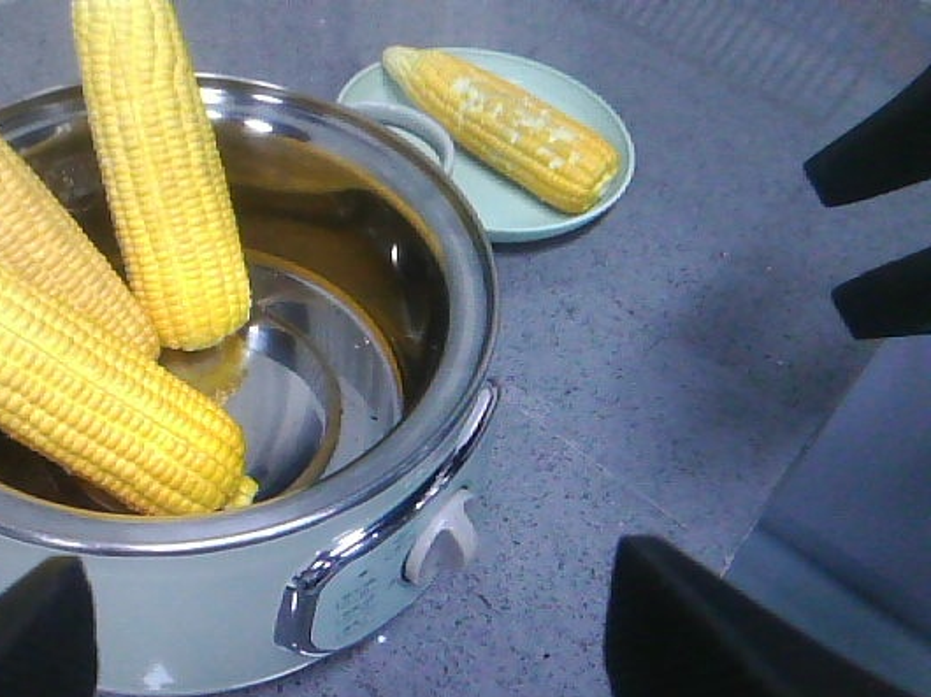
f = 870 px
Question: Would the gripper, opening to 3 cm, be too small for the cob? True or false?
Answer: True.

Question: The white plate near 515,218 needs to end up where the cob near 506,127 is; how far left/right, up/down and forward/back should it go by the camera's axes? In centimeters, please. Use signs: + is right and down and forward.
Answer: -0.6, -5.7, -0.3

